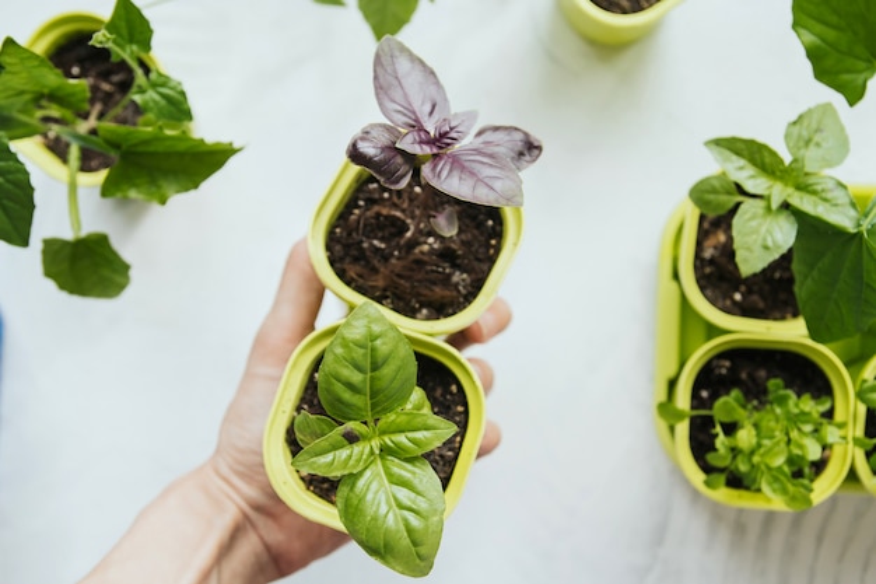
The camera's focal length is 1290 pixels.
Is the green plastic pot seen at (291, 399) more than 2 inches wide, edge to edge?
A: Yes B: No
A

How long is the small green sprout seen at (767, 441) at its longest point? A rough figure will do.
3 inches

